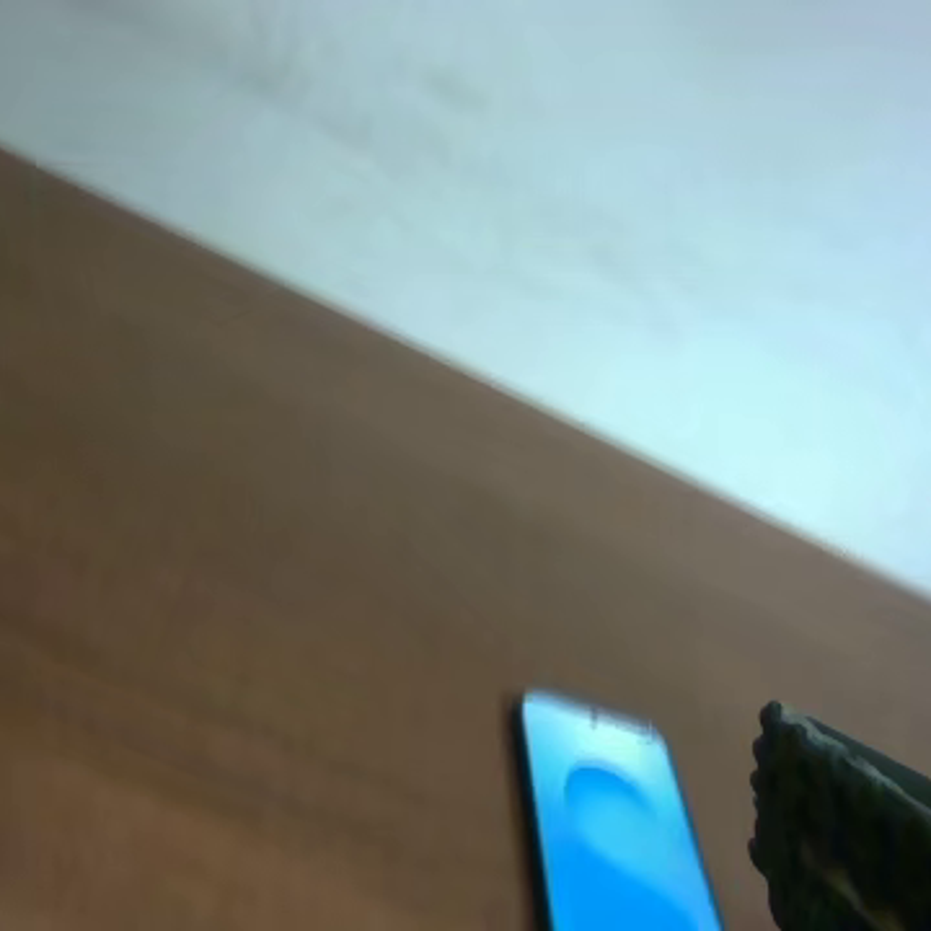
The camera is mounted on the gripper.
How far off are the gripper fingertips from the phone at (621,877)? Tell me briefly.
The straight-line distance between the gripper tips and the phone at (621,877) is 10.3 inches.
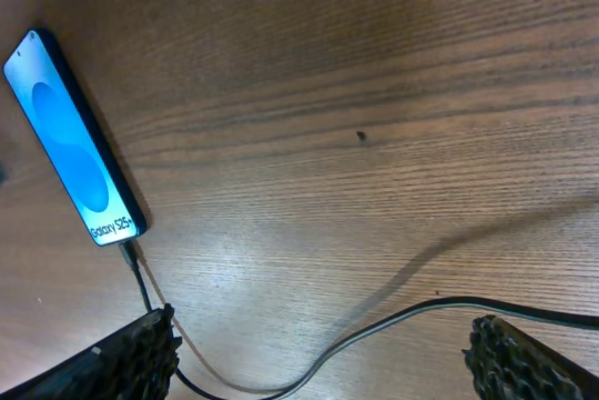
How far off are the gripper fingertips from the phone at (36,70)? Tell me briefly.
The straight-line distance between the gripper tips and the phone at (36,70) is 11.6 inches.
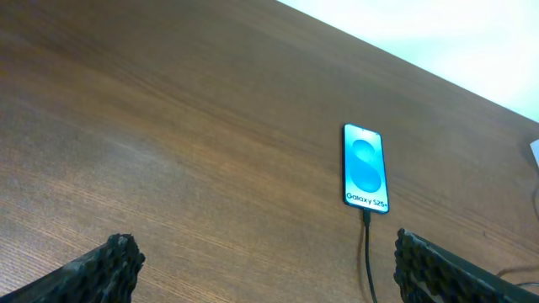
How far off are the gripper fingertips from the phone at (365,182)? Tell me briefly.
The straight-line distance between the gripper tips and the phone at (365,182) is 14.7 inches.
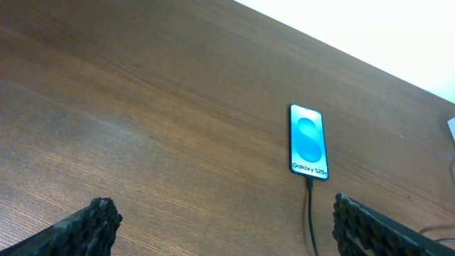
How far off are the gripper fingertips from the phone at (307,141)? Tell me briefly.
The straight-line distance between the gripper tips and the phone at (307,141) is 15.2 inches.
